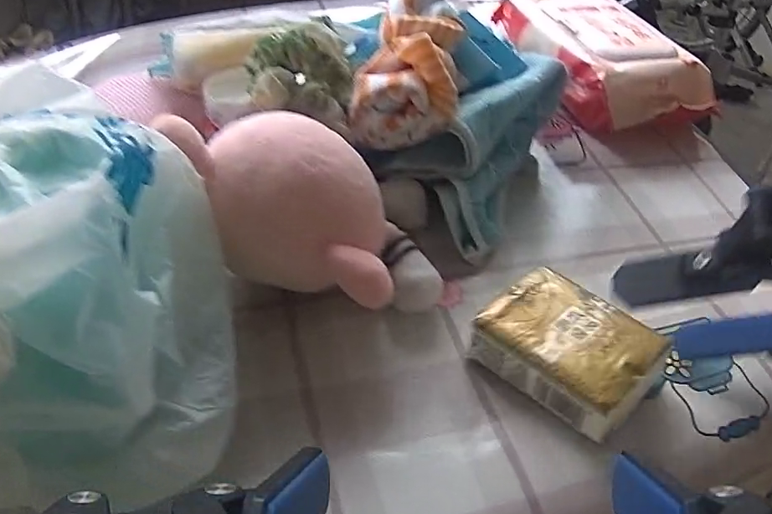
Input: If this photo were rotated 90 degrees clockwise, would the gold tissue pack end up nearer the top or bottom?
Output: Bottom
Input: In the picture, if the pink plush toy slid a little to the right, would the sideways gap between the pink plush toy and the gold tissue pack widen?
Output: No
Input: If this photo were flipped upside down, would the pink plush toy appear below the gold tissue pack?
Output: Yes
